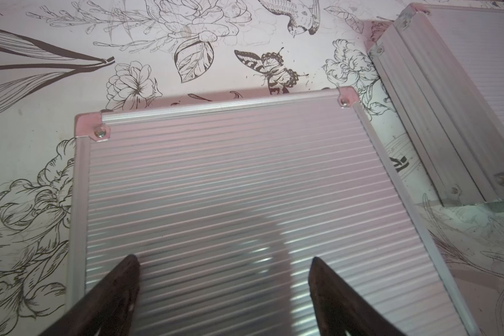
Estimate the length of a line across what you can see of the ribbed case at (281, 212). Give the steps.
True span: about 20.2 cm
Endpoints: (72, 213), (415, 212)
Apparent span = sqrt((415 - 72)^2 + (213 - 212)^2) = 343 px
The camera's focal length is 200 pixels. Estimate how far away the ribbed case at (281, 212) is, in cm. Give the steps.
Depth = focal length * true span / apparent span = 200 * 20.2 / 343 = 11.8 cm
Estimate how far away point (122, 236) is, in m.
0.101
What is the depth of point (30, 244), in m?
0.146
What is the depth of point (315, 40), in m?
0.274
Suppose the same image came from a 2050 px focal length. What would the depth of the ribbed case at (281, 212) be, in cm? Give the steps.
Depth = focal length * true span / apparent span = 2050 * 20.2 / 343 = 120.7 cm
